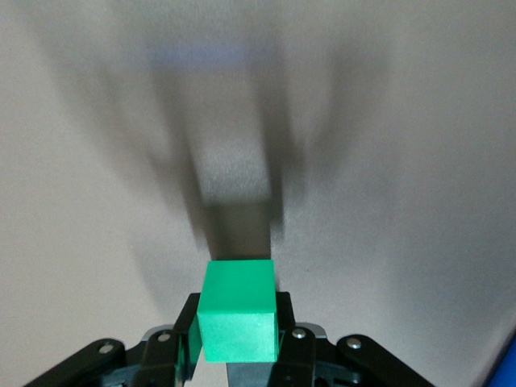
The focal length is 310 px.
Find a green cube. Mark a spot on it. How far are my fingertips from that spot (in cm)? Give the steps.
Where the fingertips would meet: at (239, 308), depth ≈ 16.4 cm
Green cube: at (237, 314), depth ≈ 13.6 cm
Forward = object depth - fingertip depth = 13.6 - 16.4 = -2.8 cm
Right of the fingertips ≈ 0.1 cm
Down from the fingertips ≈ -0.7 cm
Distance = sqrt(forward^2 + right^2 + down^2) = sqrt((-2.8)^2 + 0.1^2 + (-0.7)^2) = 2.9 cm
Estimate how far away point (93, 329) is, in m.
0.21
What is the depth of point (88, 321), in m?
0.21
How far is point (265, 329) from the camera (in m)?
0.14
